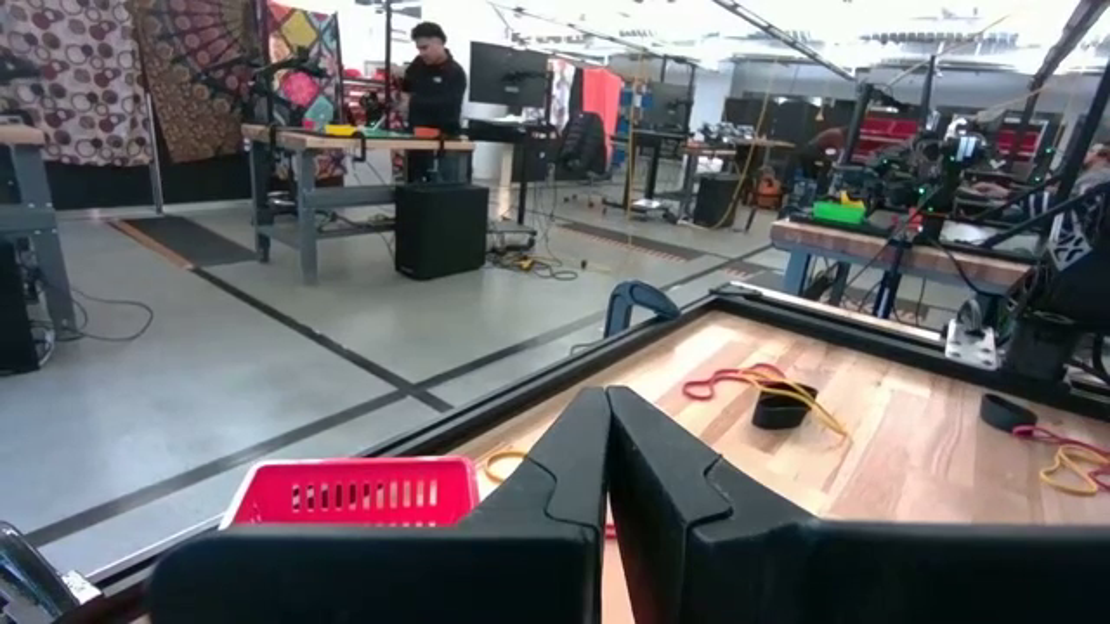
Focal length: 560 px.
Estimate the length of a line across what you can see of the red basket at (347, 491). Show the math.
Real size ≈ 11.2 cm
Edge pixels: (236, 493), (477, 489)
Apparent size = √((477 − 236)² + (493 − 489)²) = 241 px
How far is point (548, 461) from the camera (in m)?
0.073
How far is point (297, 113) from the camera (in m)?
3.228
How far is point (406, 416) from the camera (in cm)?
211.1
